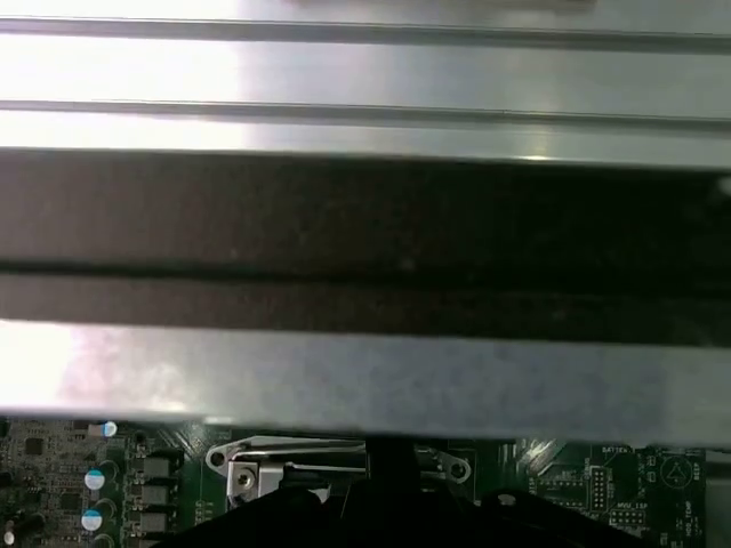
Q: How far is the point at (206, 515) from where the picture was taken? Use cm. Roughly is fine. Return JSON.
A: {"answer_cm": 18}
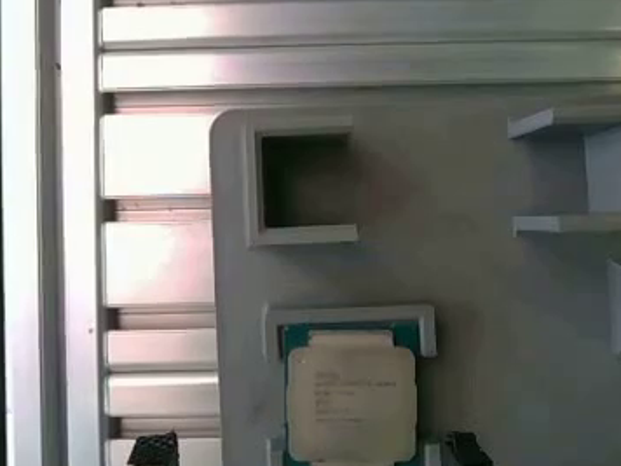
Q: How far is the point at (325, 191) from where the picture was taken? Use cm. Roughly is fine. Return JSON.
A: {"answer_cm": 25}
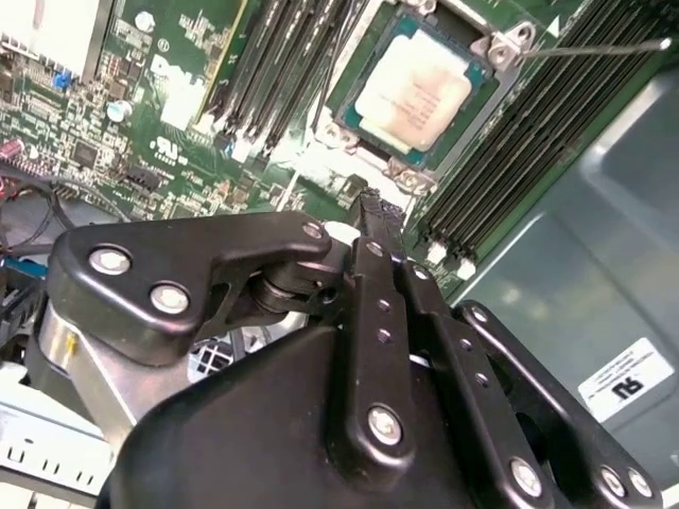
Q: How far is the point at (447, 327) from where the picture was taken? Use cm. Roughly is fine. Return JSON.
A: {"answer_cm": 10}
